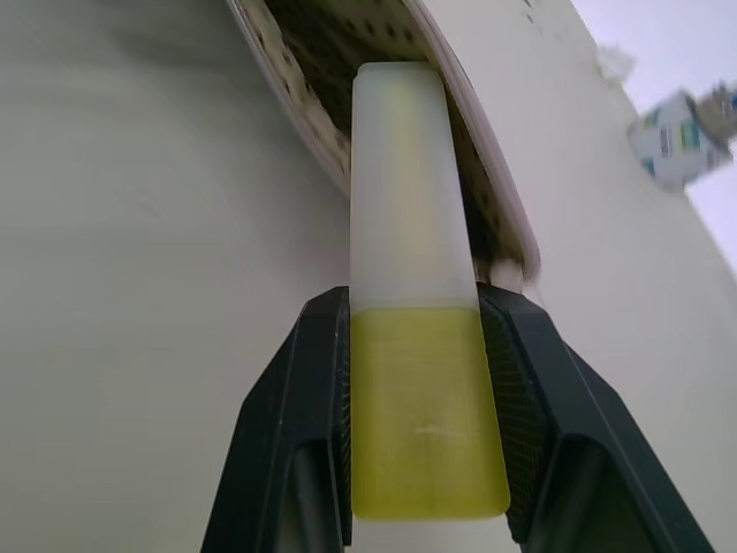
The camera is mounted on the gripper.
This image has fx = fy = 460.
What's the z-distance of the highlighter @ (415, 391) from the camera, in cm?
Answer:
7.4 centimetres.
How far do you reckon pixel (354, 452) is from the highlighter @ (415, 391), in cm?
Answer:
1.4 centimetres.
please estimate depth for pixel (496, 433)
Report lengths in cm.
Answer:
7.2 centimetres.
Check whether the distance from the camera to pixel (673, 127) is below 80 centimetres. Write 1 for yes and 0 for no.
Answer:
1
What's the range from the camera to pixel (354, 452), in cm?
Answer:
7.1 centimetres.
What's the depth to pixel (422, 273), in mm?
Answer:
86 millimetres.
